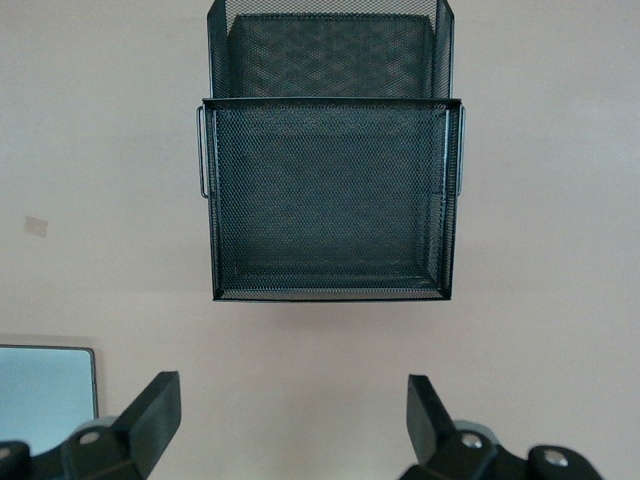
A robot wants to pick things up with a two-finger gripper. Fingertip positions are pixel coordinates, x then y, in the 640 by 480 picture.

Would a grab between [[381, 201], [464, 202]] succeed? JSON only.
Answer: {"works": true}

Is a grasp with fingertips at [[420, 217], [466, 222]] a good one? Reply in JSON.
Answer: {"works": true}

